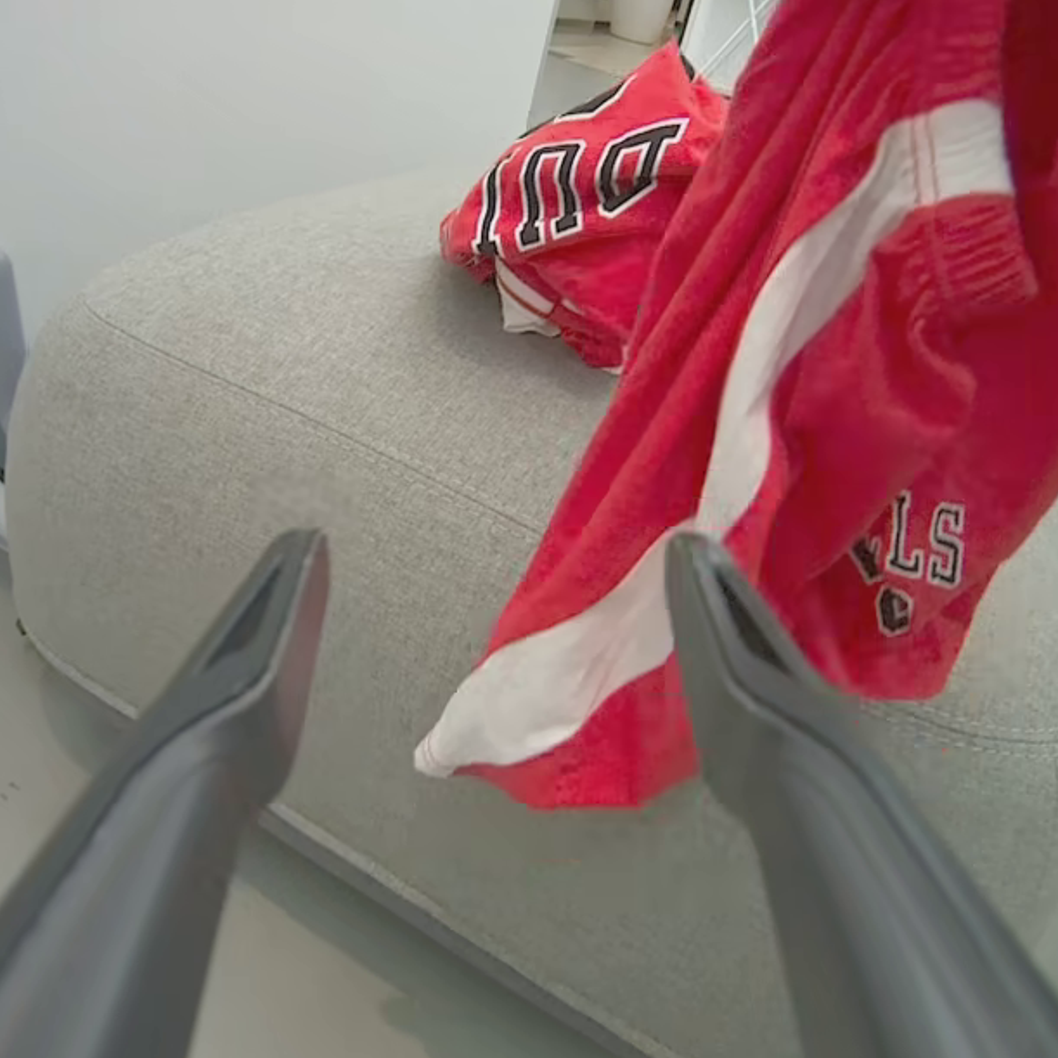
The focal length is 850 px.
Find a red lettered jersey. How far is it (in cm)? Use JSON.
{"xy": [567, 208], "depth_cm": 33.7}
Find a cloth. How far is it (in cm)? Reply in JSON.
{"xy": [875, 343], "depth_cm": 19.5}
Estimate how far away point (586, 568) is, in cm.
25.5
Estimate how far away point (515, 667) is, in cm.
27.7
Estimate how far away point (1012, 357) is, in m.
0.202
